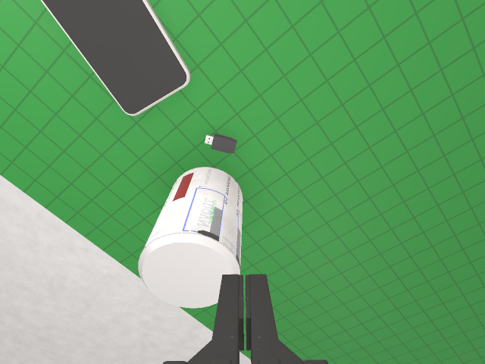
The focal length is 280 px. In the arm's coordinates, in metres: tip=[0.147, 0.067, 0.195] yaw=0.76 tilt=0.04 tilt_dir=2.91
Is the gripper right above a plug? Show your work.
Plug: at (221, 142)
Going straight down, the gripper lands at: (246, 151)
Offset right in the picture ~ -0.023 m
Offset up in the picture ~ 0.012 m
Picture right, in the arm's axes = (cos(yaw), sin(yaw)) = (cos(0.76), sin(0.76)) = (0.725, 0.689)
Picture up, in the arm's axes = (-sin(yaw), cos(yaw)) = (-0.689, 0.725)
Move = offset right * picture right + offset up * picture up = -0.023 * (0.725, 0.689) + 0.012 * (-0.689, 0.725) = (-0.025, -0.007) m
New position = tip + move = (0.147, 0.067) + (-0.025, -0.007) = (0.122, 0.060) m
Length of the move = sqrt((-0.025)**2 + (-0.007)**2) = 0.026 m
Lined up (within 0.02 m)? 0.026 >= 0.02, so no
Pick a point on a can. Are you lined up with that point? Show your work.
Can: at (195, 240)
Going straight down, the gripper lands at: (246, 151)
Offset right in the picture ~ -0.033 m
Offset up in the picture ~ -0.018 m
Picture right, in the arm's axes = (cos(yaw), sin(yaw)) = (cos(0.76), sin(0.76)) = (0.725, 0.689)
Picture up, in the arm's axes = (-sin(yaw), cos(yaw)) = (-0.689, 0.725)
Move = offset right * picture right + offset up * picture up = -0.033 * (0.725, 0.689) + (-0.018) * (-0.689, 0.725) = (-0.012, -0.036) m
New position = tip + move = (0.147, 0.067) + (-0.012, -0.036) = (0.135, 0.031) m
Length of the move = sqrt((-0.012)**2 + (-0.036)**2) = 0.038 m
Lined up (within 0.02 m)? 0.038 >= 0.02, so no
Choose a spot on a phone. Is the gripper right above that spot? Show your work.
Phone: at (123, 49)
Going straight down, the gripper lands at: (246, 151)
Offset right in the picture ~ -0.097 m
Offset up in the picture ~ 0.091 m
Picture right, in the arm's axes = (cos(yaw), sin(yaw)) = (cos(0.76), sin(0.76)) = (0.725, 0.689)
Picture up, in the arm's axes = (-sin(yaw), cos(yaw)) = (-0.689, 0.725)
Move = offset right * picture right + offset up * picture up = -0.097 * (0.725, 0.689) + 0.091 * (-0.689, 0.725) = (-0.133, -0.001) m
New position = tip + move = (0.147, 0.067) + (-0.133, -0.001) = (0.014, 0.066) m
Length of the move = sqrt((-0.133)**2 + (-0.001)**2) = 0.133 m
Lined up (within 0.02 m)? 0.133 >= 0.02, so no
